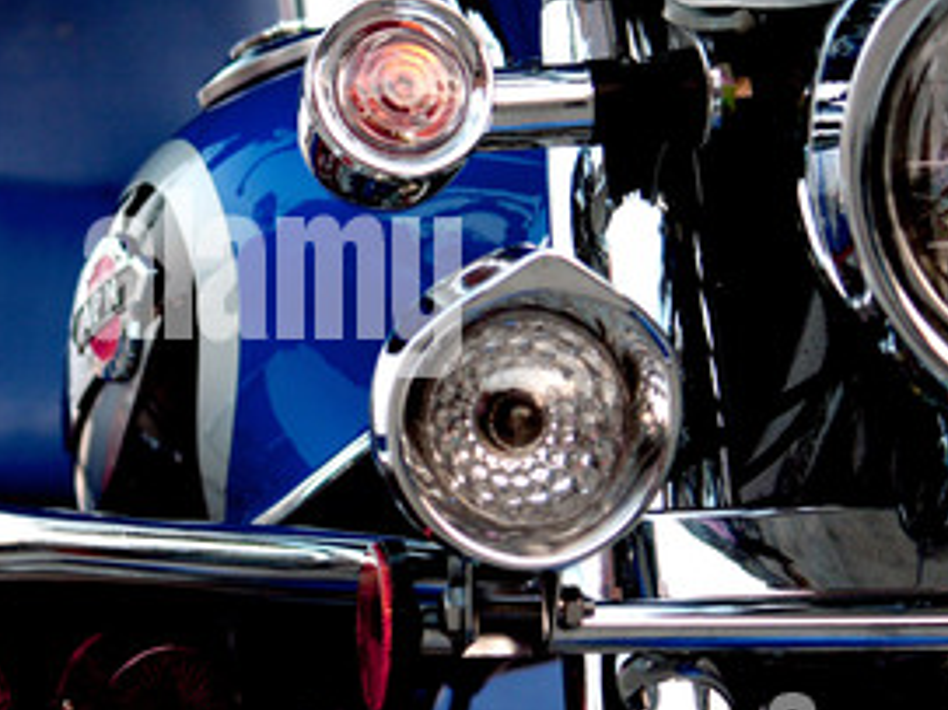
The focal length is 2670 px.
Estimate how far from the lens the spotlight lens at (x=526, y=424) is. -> 110.2 centimeters
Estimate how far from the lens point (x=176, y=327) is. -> 161.9 centimeters
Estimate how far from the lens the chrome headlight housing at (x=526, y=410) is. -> 110.1 centimeters
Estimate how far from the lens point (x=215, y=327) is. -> 159.2 centimeters
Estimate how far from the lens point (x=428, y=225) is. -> 154.2 centimeters
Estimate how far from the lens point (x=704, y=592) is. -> 112.2 centimeters
